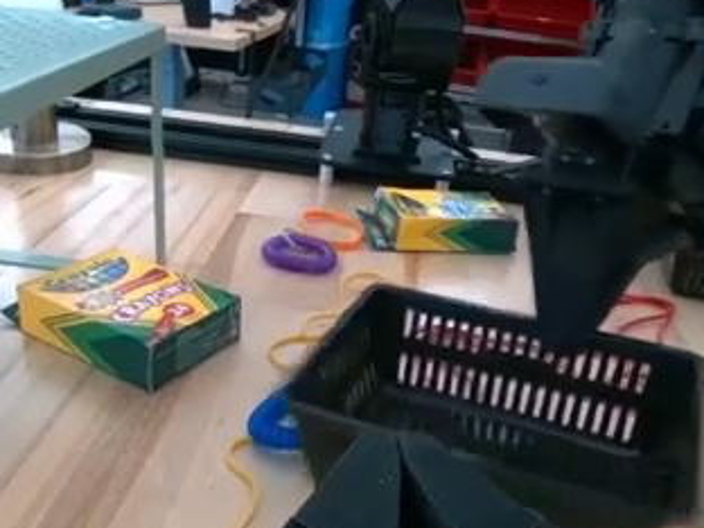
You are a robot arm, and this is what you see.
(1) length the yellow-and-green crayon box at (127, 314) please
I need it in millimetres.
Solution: 109 mm
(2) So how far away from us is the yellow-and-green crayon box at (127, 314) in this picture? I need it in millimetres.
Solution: 369 mm
